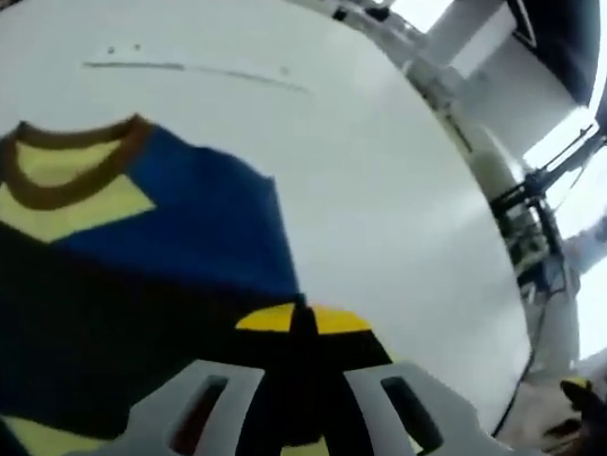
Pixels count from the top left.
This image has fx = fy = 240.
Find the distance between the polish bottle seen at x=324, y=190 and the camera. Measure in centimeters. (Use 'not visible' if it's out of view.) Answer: not visible
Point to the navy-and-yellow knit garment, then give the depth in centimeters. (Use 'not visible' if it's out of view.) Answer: x=144, y=246, 11.4 cm
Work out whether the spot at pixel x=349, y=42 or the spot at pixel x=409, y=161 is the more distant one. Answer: the spot at pixel x=349, y=42
